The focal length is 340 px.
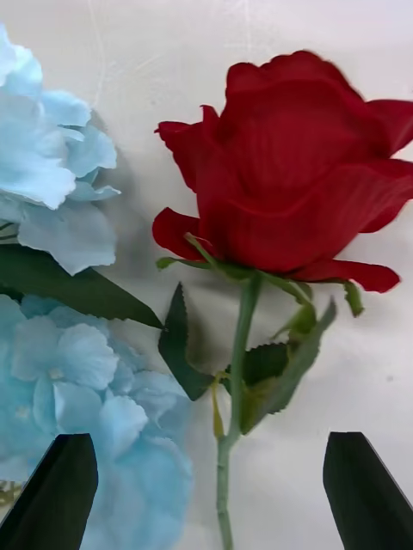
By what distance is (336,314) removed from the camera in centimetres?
15.1

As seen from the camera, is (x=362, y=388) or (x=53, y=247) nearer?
(x=53, y=247)

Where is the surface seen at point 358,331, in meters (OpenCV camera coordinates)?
(0.070, 0.025, 0.150)

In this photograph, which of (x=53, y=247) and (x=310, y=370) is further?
(x=310, y=370)

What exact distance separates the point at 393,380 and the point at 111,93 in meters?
0.185

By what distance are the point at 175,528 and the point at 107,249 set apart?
0.345ft

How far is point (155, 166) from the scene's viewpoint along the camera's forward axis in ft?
0.519

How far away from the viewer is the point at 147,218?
0.162 metres

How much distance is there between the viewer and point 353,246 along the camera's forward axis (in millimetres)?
147

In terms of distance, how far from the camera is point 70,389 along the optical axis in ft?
0.435

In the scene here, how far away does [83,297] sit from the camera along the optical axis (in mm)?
120

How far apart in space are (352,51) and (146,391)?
17.1 centimetres

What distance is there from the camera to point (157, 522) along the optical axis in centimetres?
11.8

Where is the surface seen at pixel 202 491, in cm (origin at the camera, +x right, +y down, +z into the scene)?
(0.0, 11.2, 17.4)

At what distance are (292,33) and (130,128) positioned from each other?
8.1cm

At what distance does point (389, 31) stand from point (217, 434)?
0.193 meters

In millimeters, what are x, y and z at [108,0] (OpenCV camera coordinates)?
(-43, -127, 153)

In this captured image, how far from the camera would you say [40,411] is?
120 mm

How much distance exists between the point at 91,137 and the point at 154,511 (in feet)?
0.493

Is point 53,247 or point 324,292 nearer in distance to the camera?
point 53,247

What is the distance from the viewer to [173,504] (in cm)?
12.3
